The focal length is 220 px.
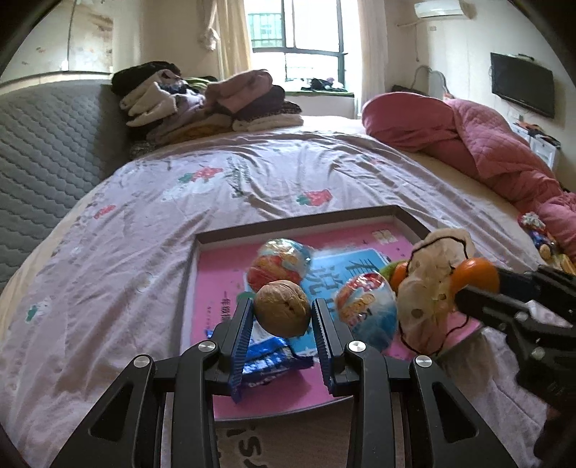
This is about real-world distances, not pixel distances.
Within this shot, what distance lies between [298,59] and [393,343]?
147.00 inches

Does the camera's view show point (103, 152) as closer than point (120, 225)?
No

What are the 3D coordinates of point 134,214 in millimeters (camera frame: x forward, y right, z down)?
(381, -310, -67)

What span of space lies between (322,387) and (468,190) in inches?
24.97

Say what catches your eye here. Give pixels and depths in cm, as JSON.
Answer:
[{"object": "walnut", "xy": [283, 309], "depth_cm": 11.3}, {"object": "dark-framed tray", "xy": [202, 281], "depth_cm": 24.8}]

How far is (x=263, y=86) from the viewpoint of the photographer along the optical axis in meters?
0.92

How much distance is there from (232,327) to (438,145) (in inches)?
34.49

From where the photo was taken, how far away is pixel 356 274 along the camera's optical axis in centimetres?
24.4

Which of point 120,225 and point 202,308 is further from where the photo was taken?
point 120,225

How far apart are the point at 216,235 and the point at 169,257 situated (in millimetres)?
76

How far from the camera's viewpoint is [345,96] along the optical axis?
93.26 inches

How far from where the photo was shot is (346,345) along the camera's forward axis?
0.08m

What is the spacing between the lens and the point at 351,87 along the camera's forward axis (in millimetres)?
2492

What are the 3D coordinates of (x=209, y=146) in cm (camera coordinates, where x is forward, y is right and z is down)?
(71.8, -27.2, -36.4)

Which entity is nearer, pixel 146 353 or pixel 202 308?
pixel 146 353

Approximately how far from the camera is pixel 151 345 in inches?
7.01

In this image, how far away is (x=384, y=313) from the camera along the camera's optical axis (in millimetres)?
144

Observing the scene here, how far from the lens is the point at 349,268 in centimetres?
25.3
